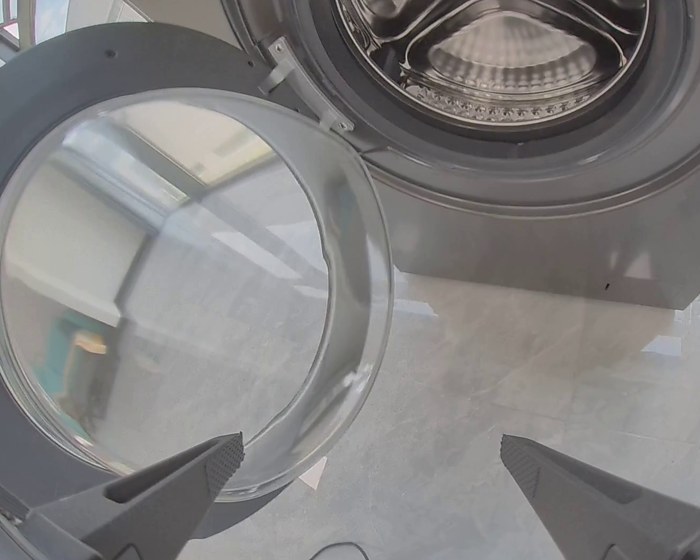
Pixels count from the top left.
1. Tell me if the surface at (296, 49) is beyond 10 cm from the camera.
Yes
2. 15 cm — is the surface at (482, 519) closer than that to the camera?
No
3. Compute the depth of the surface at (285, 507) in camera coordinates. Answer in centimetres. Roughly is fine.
Approximately 54 cm
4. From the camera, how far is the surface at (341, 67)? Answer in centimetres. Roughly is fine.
Approximately 24 cm
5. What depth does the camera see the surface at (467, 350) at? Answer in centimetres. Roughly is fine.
Approximately 50 cm
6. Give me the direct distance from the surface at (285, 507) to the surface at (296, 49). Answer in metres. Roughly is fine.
Approximately 0.85 m
